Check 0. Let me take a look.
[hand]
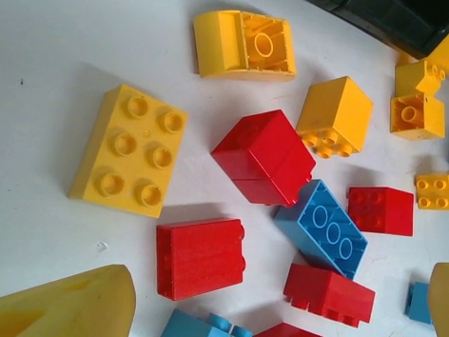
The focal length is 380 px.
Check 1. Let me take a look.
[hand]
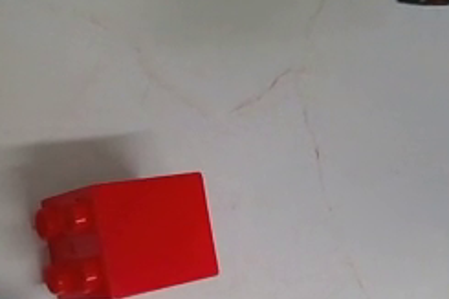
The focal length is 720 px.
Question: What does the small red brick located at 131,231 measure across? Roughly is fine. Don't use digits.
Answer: Three centimetres

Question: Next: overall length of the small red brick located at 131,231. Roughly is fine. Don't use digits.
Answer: Five centimetres

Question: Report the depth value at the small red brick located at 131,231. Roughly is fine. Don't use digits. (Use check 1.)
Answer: Twenty centimetres

